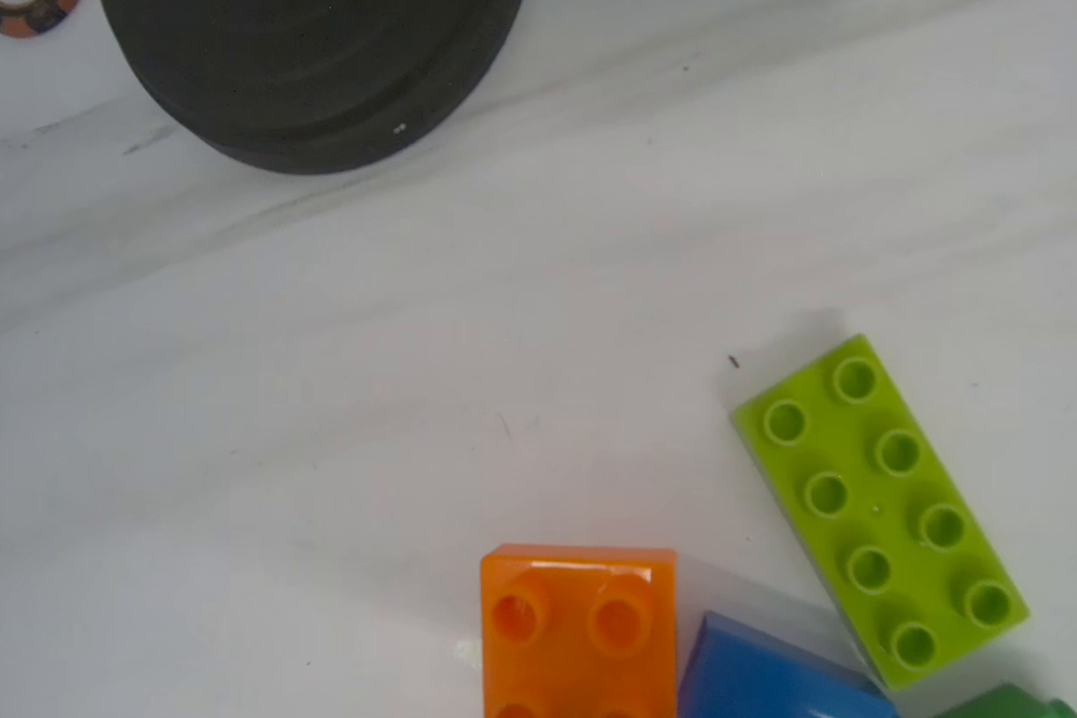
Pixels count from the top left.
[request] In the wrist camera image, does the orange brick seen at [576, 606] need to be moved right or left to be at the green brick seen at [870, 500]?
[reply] Right.
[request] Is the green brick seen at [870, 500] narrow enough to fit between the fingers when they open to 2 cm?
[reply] No.
